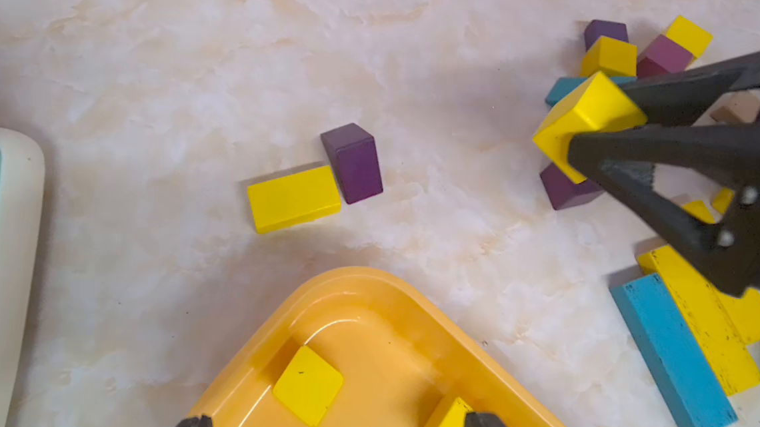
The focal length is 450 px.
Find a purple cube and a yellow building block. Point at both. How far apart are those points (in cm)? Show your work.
Purple cube: at (349, 144), depth ~ 30.6 cm
Yellow building block: at (309, 383), depth ~ 24.6 cm
Difference across the image ~ 13.1 cm
Depth difference = 30.6 - 24.6 = 6.0 cm
Distance = sqrt(difference across the image**2 + depth difference**2) = sqrt(13.1**2 + 6.0**2) = 14.4 cm
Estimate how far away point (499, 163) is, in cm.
34.2
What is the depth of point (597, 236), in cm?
32.4
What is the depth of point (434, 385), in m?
0.277
